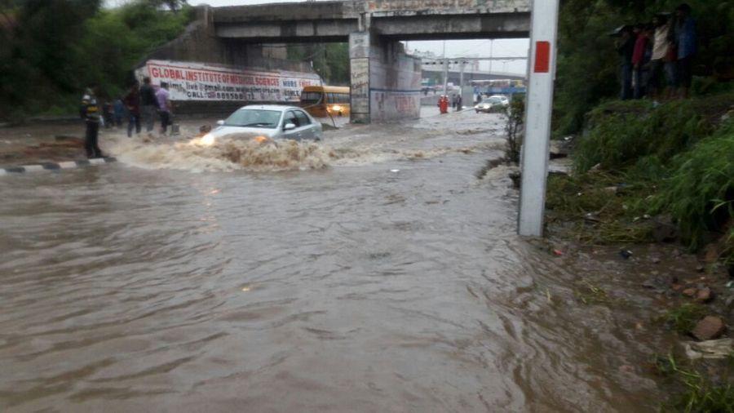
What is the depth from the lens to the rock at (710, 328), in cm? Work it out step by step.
Edges: (691, 330), (724, 330)
Physical size across the view ~ 22.2 cm
Size in the image = 724 - 691 = 33 px
Focal length ~ 610 px
Distance = focal length * physical size / size in the image = 610 * 22.2 / 33 = 410.4 cm
